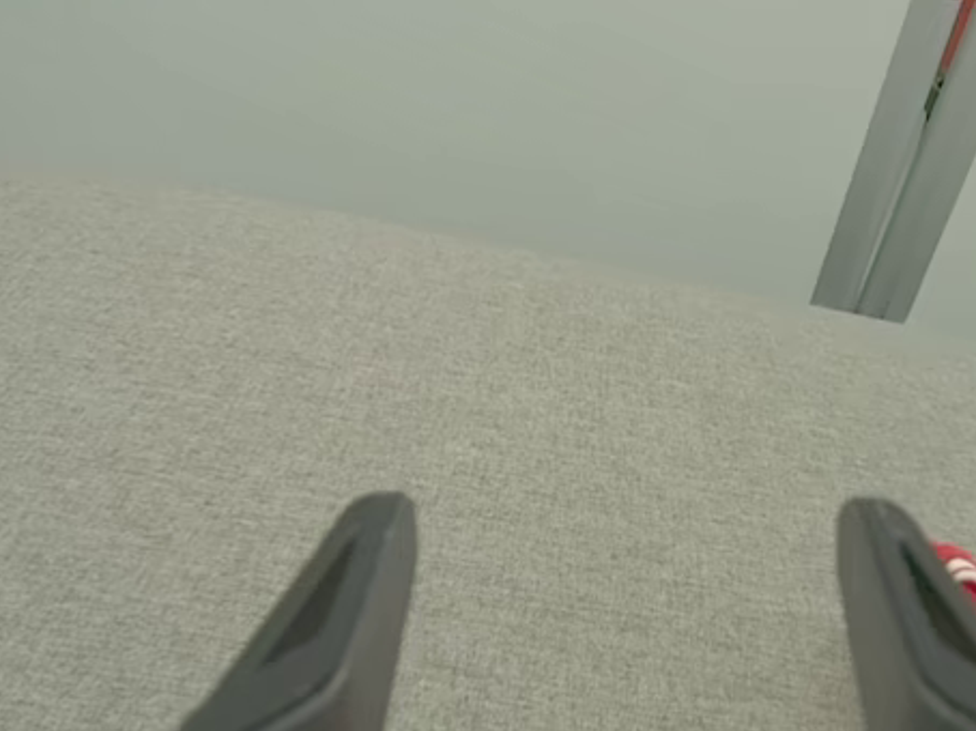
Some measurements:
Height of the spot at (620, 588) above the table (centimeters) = 0.0
